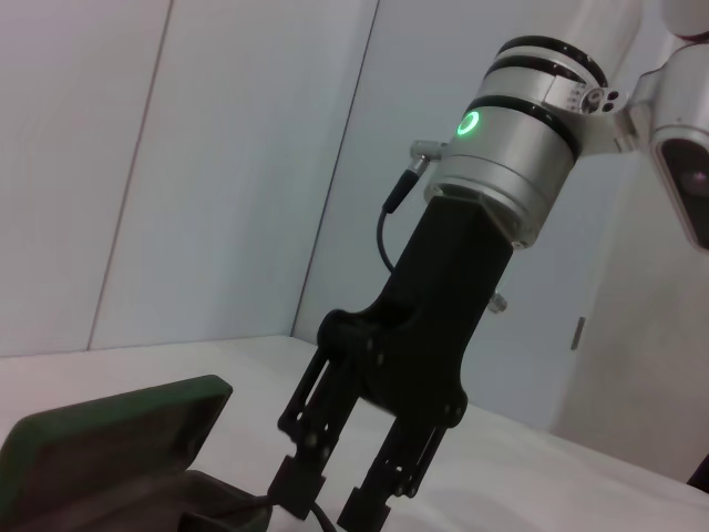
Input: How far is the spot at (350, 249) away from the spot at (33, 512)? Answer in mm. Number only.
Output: 707
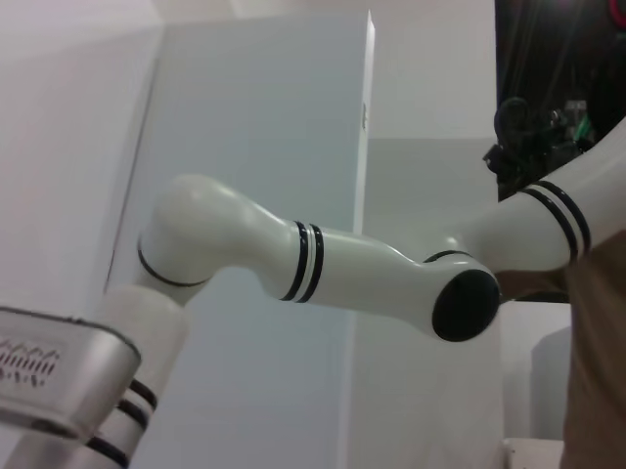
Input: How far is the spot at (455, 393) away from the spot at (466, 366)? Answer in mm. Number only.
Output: 81
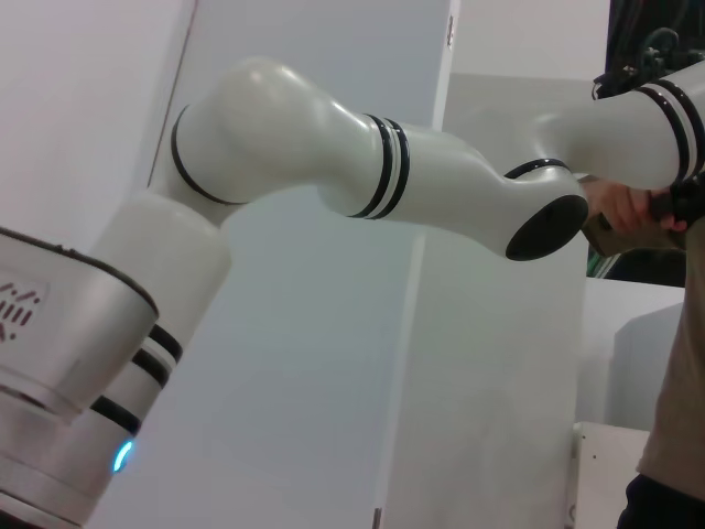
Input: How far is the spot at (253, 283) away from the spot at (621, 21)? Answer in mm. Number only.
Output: 4099
